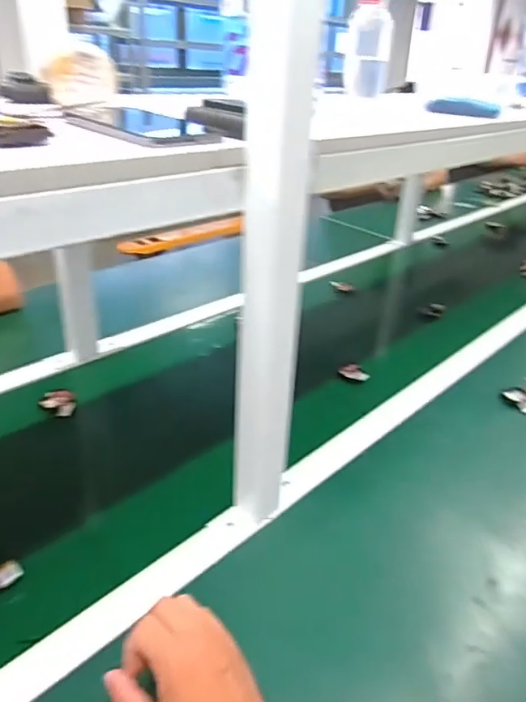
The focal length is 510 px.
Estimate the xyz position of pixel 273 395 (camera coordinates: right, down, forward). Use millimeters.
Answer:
(11, 43, 519)

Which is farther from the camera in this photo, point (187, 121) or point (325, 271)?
point (325, 271)

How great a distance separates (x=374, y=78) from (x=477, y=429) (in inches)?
22.15

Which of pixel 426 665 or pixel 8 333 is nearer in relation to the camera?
pixel 426 665

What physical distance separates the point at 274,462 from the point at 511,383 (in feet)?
1.528

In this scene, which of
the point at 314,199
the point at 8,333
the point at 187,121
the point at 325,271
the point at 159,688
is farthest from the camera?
the point at 314,199

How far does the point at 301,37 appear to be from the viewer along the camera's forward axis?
13.70 inches

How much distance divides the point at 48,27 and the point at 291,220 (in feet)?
1.530

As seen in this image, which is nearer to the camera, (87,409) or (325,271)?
(87,409)

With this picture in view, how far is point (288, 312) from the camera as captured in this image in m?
0.472

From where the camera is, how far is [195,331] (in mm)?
889

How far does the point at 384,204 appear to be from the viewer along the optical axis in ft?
5.724

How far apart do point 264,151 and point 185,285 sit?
1.058m

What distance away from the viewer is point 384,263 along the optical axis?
1.415 meters

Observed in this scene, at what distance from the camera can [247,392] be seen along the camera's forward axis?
20.83 inches

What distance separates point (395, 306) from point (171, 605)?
3.766 ft

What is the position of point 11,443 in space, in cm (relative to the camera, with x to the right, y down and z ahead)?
(-33.8, 12.1, 71.8)

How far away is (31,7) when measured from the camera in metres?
0.605

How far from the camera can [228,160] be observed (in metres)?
0.401

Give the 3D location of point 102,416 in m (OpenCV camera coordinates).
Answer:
(-0.259, 0.102, 0.855)

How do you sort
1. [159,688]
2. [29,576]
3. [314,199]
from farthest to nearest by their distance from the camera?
[314,199], [29,576], [159,688]

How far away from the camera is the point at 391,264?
4.634 feet

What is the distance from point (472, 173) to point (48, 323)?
198.0cm
